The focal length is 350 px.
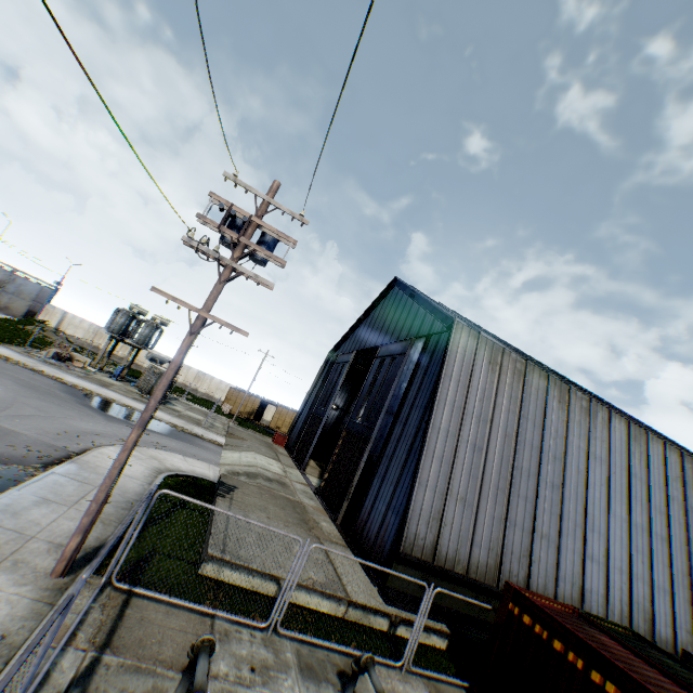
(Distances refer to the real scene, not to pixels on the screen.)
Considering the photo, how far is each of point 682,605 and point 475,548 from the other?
12182 mm

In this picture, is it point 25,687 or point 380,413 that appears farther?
point 380,413

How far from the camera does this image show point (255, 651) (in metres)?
7.35

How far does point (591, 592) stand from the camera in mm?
14344

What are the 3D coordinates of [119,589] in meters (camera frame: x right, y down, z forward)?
(-4.82, 5.16, 7.36)

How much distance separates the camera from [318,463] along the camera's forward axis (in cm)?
3553

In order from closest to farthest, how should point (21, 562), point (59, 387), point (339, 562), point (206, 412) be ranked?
point (21, 562)
point (339, 562)
point (59, 387)
point (206, 412)

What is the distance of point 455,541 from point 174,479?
38.4 feet

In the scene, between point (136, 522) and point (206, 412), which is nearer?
point (136, 522)

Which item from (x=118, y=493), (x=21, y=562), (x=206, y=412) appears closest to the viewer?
(x=21, y=562)

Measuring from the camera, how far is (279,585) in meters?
9.77

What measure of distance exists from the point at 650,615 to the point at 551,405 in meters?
9.74

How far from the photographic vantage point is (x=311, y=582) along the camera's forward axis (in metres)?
10.3

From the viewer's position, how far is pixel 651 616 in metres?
15.2

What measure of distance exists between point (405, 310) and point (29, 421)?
2013 cm

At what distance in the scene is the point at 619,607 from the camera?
1468 centimetres

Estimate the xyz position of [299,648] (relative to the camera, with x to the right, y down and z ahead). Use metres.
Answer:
(-1.10, 7.02, 8.06)

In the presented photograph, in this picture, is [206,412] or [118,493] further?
[206,412]

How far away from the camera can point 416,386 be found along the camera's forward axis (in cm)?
1686

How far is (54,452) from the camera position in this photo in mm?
12875

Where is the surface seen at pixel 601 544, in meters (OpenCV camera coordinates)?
(11.26, 8.73, 15.30)

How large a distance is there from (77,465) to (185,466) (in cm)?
570

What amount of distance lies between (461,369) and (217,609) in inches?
465
